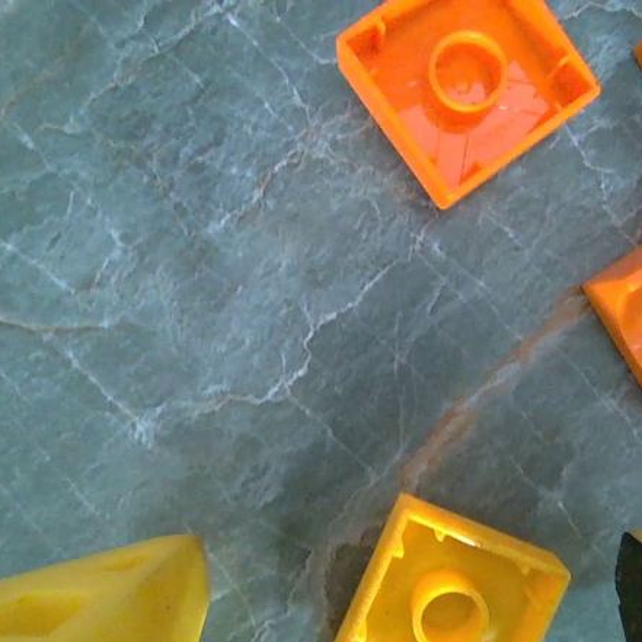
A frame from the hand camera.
What is the full left/right, up/down, forward/back move of the jaws toward the orange square brick seen at x=465, y=80?
1. 1 cm right, 7 cm down and 4 cm forward 2. 1 cm right, 7 cm up and 4 cm forward
2. 1 cm right, 7 cm up and 4 cm forward
Where does the yellow lego seen at x=454, y=604 sit laterally compared with the fingertips? Roughly is fine.
1 cm right
Depth estimate for the yellow lego seen at x=454, y=604, please.
1. 10 cm 2. 5 cm
1. 10 cm
